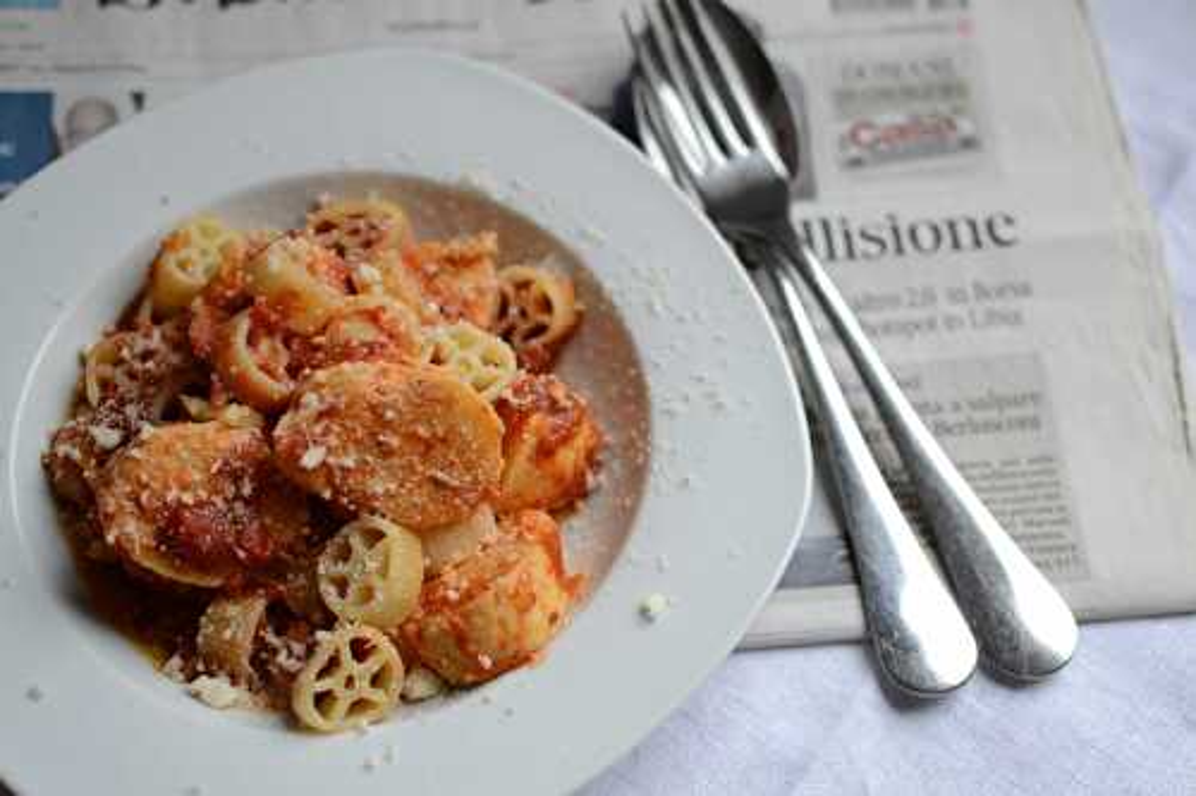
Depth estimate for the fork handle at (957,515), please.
20.8 inches
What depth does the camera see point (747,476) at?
19.5 inches
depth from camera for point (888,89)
24.4 inches
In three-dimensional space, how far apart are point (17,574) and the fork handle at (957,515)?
9.0 inches
